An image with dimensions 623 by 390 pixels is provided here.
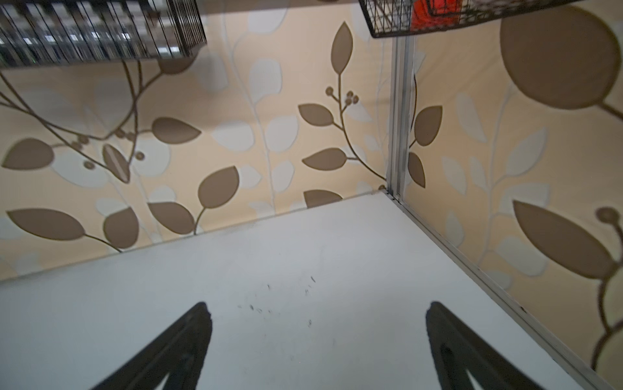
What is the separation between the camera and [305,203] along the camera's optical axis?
566 millimetres

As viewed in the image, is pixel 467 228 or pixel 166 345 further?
pixel 467 228

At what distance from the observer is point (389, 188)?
0.595 m

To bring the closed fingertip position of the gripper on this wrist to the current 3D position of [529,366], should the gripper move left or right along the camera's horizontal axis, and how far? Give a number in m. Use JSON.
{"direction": "right", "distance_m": 0.219}

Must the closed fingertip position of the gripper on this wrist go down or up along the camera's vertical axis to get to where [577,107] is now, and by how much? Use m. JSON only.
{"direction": "up", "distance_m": 0.133}

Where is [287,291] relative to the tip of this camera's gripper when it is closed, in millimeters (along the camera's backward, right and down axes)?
(-246, -48, 98)

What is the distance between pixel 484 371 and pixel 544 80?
337 mm

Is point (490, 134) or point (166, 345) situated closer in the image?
point (166, 345)

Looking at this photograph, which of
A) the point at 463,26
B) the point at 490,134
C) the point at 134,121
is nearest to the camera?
the point at 463,26

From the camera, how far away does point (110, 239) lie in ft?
1.589

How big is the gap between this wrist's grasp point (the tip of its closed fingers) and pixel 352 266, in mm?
288

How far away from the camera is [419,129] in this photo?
49.1 cm

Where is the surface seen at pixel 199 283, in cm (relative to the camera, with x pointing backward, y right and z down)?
(-37.5, -20.6, 15.1)

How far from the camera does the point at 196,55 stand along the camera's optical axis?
39.0 cm

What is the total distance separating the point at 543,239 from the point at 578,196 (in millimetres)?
69

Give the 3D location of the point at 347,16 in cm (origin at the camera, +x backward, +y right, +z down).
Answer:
(-42.3, 5.3, -31.3)

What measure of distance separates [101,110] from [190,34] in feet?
0.869

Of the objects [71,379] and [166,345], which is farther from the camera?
[71,379]

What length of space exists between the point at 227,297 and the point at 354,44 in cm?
49.8

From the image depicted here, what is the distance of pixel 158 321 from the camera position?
0.323 metres

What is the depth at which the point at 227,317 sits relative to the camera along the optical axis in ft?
1.034

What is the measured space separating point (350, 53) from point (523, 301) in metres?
0.501

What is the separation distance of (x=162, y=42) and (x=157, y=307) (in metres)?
0.351

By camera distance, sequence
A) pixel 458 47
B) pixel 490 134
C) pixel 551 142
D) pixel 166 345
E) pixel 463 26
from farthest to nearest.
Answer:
pixel 458 47 > pixel 490 134 > pixel 551 142 > pixel 463 26 > pixel 166 345

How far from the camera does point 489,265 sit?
0.377 metres

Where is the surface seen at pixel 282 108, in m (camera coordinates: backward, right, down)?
(-0.462, -0.079, -0.161)

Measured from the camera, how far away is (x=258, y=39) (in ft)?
1.326
